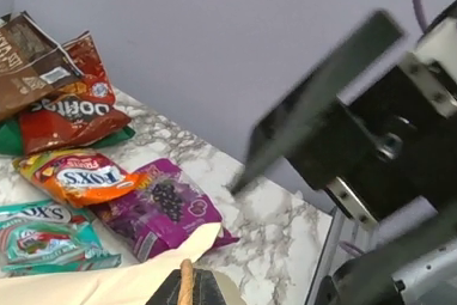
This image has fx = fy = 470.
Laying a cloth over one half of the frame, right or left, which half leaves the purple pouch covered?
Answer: left
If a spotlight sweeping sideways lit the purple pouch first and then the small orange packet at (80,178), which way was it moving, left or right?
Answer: left
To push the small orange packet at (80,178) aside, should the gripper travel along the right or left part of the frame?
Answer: left
